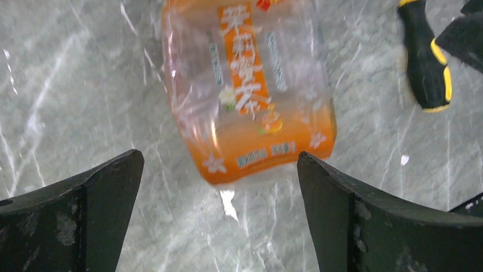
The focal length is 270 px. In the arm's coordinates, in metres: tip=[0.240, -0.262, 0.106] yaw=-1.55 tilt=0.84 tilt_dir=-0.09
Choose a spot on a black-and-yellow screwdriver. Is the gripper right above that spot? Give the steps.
Black-and-yellow screwdriver: at (427, 68)
Spot straight below the gripper: (216, 150)
Gap right in the picture ≈ 0.183 m
Gap up in the picture ≈ 0.063 m
Picture right, in the arm's axes = (cos(yaw), sin(yaw)) = (cos(-1.55), sin(-1.55)) = (0.021, -1.000)
Picture up, in the arm's axes = (-sin(yaw), cos(yaw)) = (1.000, 0.021)
Move = gap right × picture right + gap up × picture up = 0.183 × (0.021, -1.000) + 0.063 × (1.000, 0.021) = (0.067, -0.182) m
Target = tip + move = (0.240, -0.262) + (0.067, -0.182) = (0.307, -0.444) m
Length of the move = √(0.067² + (-0.182)²) = 0.194 m
Lined up (within 0.02 m)? 0.194 ≥ 0.02, so no
